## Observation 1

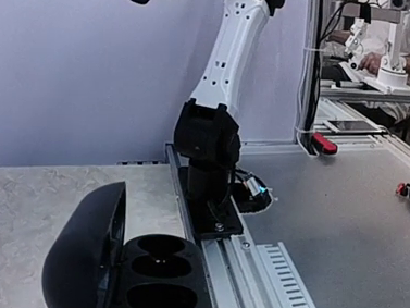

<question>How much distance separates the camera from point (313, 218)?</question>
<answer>0.569 m</answer>
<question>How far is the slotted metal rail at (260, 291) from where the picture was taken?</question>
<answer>0.425 m</answer>
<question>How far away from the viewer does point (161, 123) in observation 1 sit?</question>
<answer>0.762 m</answer>
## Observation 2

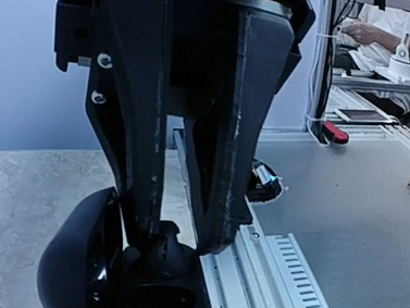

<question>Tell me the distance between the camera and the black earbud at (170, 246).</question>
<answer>0.098 m</answer>
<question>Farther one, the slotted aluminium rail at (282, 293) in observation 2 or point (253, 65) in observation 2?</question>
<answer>the slotted aluminium rail at (282, 293) in observation 2</answer>
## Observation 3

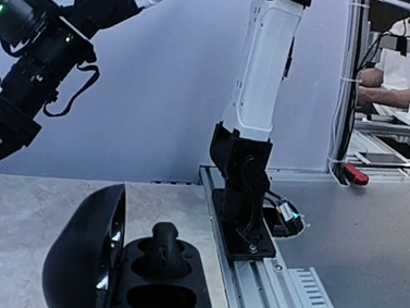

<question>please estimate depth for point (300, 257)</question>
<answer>0.521 m</answer>
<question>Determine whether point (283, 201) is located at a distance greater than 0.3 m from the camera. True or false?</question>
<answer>true</answer>
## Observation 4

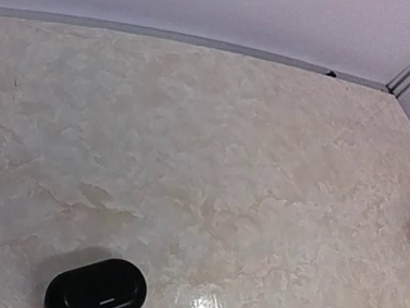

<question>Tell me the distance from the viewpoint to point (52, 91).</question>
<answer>0.312 m</answer>
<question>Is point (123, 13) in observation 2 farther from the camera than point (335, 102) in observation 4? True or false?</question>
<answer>false</answer>
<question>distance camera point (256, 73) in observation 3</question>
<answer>0.485 m</answer>
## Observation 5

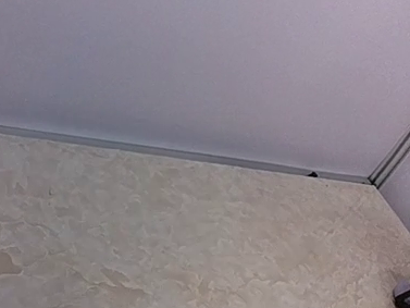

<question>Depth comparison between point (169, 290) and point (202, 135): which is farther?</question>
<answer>point (202, 135)</answer>
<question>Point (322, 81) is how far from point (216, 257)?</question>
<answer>0.360 m</answer>
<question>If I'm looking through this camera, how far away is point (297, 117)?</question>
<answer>0.665 m</answer>
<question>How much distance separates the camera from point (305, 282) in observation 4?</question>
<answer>0.333 m</answer>
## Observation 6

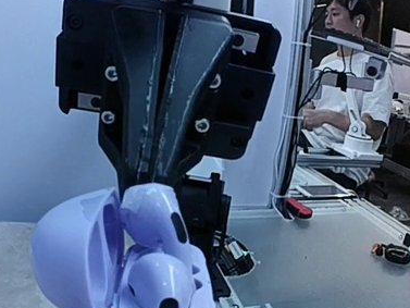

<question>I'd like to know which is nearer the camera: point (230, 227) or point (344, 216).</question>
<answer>point (230, 227)</answer>
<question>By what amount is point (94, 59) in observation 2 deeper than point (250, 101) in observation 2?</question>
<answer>0.032 m</answer>
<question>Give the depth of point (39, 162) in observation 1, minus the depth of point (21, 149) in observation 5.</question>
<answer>0.319 m</answer>
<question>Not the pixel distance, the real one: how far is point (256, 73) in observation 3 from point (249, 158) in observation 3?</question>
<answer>0.114 m</answer>
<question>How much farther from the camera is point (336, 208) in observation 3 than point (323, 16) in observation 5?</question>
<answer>0.124 m</answer>
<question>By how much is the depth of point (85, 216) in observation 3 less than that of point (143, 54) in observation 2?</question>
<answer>0.032 m</answer>
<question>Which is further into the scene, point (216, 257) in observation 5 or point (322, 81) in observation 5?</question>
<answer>point (322, 81) in observation 5</answer>
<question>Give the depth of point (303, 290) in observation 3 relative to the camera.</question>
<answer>0.456 m</answer>
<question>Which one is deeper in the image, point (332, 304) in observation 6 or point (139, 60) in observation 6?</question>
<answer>point (332, 304) in observation 6</answer>
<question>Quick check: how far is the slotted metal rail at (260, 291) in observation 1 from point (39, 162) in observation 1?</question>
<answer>0.536 m</answer>
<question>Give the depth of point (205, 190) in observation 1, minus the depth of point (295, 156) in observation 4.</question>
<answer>0.135 m</answer>
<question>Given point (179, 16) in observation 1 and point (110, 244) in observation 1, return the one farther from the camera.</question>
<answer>point (179, 16) in observation 1</answer>
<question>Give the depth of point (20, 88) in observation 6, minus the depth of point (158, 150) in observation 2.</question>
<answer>0.534 m</answer>
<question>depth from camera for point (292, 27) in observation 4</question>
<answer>0.553 m</answer>
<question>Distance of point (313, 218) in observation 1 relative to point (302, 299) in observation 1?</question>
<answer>0.177 m</answer>
